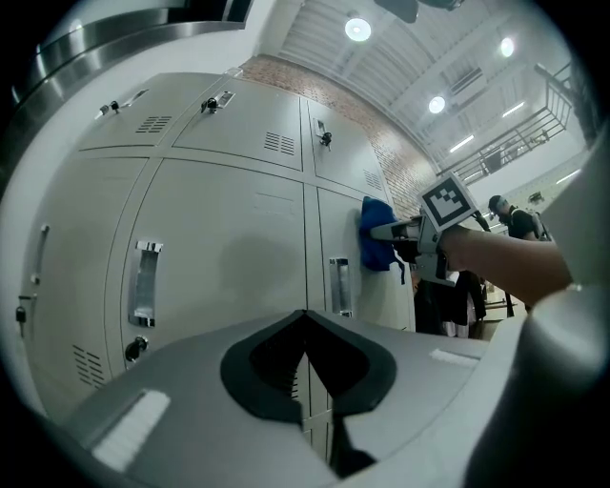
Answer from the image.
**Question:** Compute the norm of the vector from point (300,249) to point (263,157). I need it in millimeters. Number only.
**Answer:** 192

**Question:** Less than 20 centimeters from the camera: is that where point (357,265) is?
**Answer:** No.

